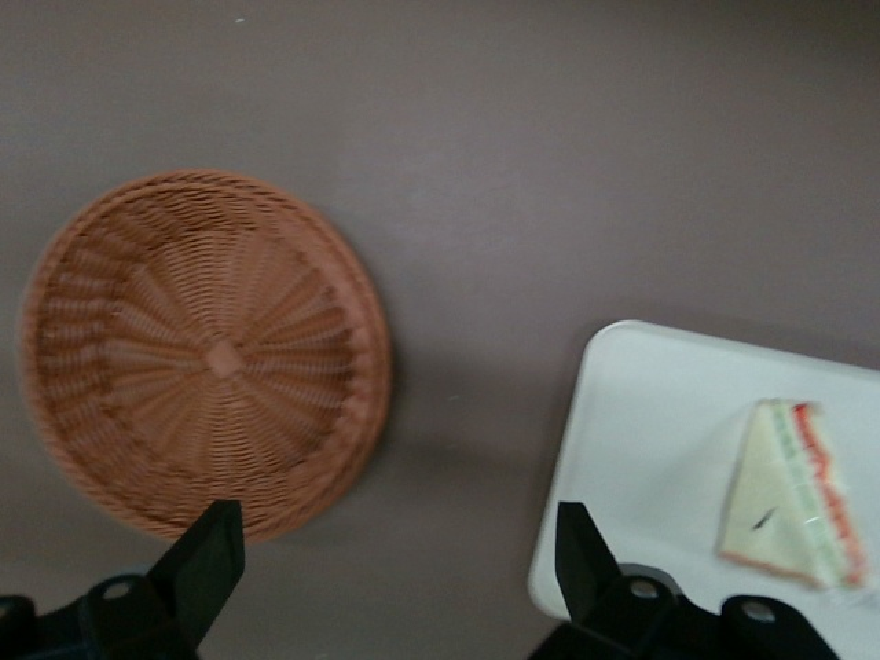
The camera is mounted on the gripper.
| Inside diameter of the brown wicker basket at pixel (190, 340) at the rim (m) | 0.274 |
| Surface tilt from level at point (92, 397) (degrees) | 48 |
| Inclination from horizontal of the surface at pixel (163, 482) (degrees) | 56 |
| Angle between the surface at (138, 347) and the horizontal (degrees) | 1 |
